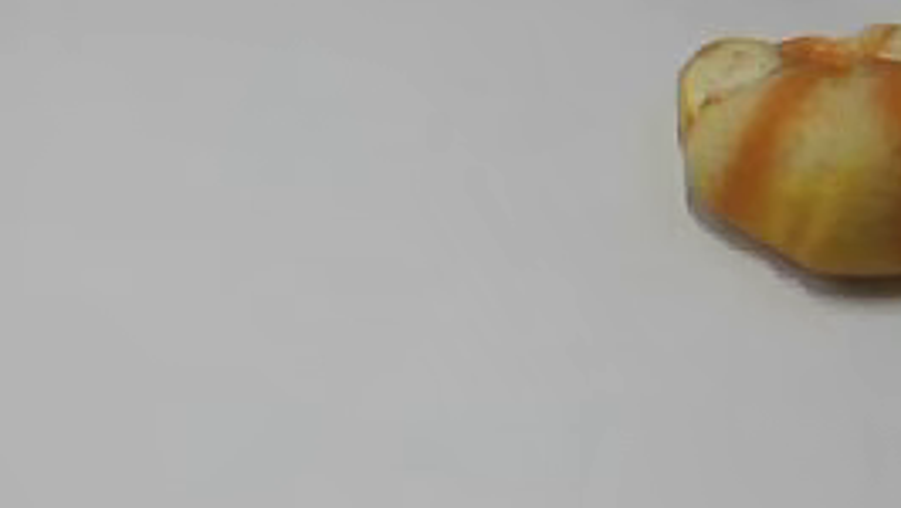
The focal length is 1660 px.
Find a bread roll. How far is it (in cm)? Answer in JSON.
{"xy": [868, 147], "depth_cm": 44.7}
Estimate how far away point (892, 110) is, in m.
0.447
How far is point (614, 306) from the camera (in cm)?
47.4
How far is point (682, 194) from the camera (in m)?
0.505
